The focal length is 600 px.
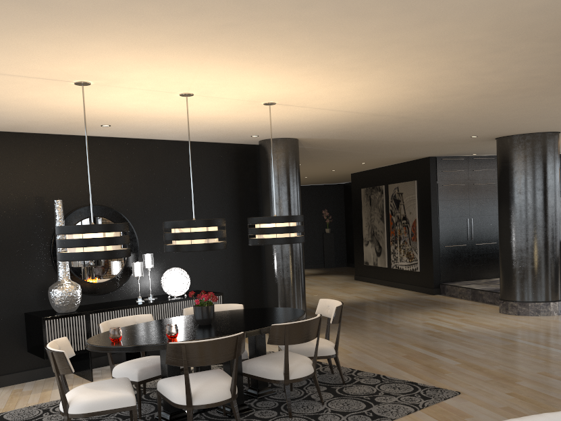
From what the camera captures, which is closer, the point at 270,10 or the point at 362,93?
the point at 270,10

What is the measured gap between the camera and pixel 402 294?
12040mm

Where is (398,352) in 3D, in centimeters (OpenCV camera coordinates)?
(141, 169, 699)

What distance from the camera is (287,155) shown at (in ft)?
26.6

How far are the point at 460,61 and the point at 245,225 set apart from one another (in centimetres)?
452

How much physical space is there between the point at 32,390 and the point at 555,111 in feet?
21.7

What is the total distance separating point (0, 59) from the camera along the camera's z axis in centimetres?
385

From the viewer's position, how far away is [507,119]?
754 cm

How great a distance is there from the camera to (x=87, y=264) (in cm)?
693

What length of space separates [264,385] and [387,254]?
28.2 ft

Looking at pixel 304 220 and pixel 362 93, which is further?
pixel 304 220

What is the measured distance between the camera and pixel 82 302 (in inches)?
271

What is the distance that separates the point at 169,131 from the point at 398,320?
180 inches

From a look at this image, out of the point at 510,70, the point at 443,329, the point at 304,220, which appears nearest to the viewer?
the point at 510,70

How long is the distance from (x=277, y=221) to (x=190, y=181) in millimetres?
2783

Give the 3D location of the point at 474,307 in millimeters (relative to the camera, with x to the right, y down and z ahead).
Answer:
(3310, 1644, 10062)

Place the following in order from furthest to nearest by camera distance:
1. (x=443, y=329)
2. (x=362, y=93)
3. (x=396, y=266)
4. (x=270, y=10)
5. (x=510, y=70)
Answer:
(x=396, y=266), (x=443, y=329), (x=362, y=93), (x=510, y=70), (x=270, y=10)

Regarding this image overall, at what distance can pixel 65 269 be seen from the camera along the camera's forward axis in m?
6.36

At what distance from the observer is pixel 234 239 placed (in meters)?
8.32

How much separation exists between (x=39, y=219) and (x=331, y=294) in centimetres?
735

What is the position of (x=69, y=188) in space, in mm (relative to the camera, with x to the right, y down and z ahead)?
(-2418, -251, 6876)

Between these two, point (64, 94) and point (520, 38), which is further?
point (64, 94)

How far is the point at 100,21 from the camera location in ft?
10.7
